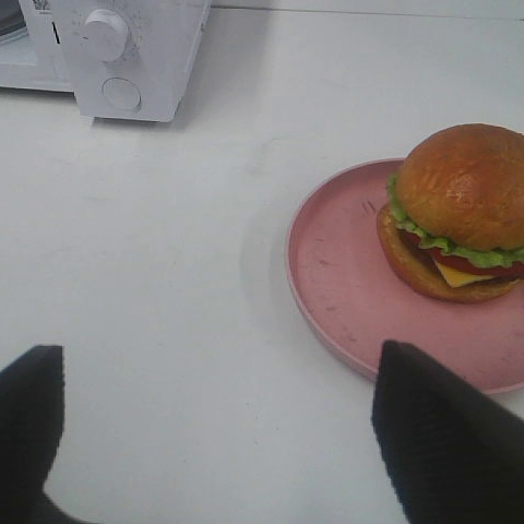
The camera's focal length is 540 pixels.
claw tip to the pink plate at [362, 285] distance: 316 millimetres.
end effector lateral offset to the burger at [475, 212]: Right: 163 millimetres.
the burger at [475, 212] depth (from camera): 341 millimetres.
